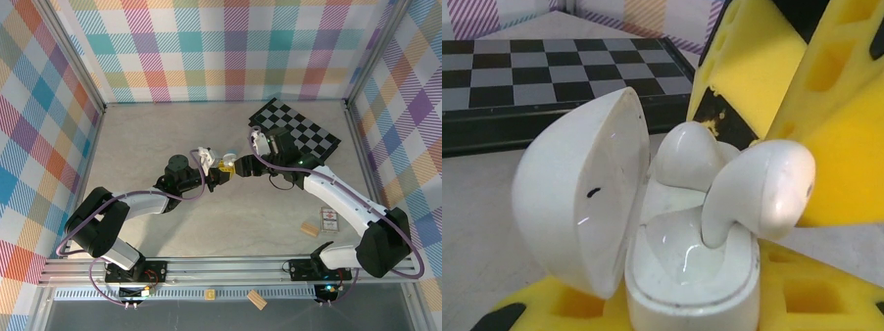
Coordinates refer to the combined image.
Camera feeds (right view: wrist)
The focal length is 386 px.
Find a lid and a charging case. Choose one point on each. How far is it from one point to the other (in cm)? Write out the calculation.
Lid: pixel (579, 185), depth ≈ 5.2 cm
Charging case: pixel (692, 293), depth ≈ 5.1 cm
Offset across the image ≈ 2.1 cm
Depth offset = 5.2 − 5.1 = 0.1 cm
Total distance = √(offset across the image² + depth offset²) = √(2.1² + 0.1²) = 2.1 cm
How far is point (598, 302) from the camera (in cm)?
6.8
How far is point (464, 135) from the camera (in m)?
0.356
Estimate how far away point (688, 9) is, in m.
0.711
